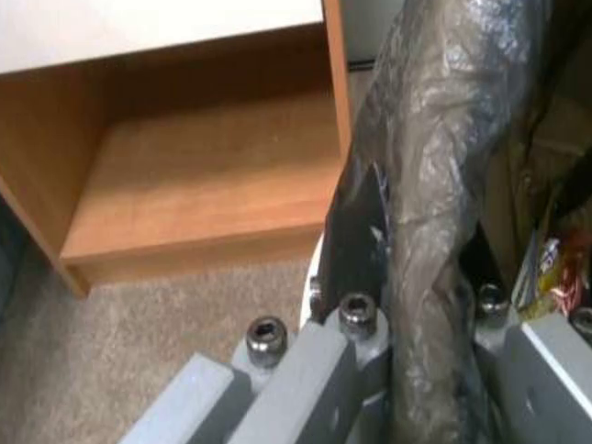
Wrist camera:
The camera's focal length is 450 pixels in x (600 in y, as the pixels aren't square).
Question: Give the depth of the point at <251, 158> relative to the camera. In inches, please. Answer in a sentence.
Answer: Seen from the camera, the point at <251, 158> lies at a depth of 20.9 inches.

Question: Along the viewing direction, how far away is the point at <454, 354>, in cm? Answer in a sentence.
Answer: Along the camera's viewing axis, the point at <454, 354> is 8.4 centimeters out.

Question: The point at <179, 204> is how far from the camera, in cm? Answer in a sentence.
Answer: From the lens, the point at <179, 204> is about 51.3 centimeters away.

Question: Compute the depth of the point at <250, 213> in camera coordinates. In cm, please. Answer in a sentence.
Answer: The distance between the lens and the point at <250, 213> is 49.2 centimeters.

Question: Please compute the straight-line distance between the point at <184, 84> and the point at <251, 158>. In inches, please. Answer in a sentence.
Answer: The direct distance between the point at <184, 84> and the point at <251, 158> works out to 6.0 inches.

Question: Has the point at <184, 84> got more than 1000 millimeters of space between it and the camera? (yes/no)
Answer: No.

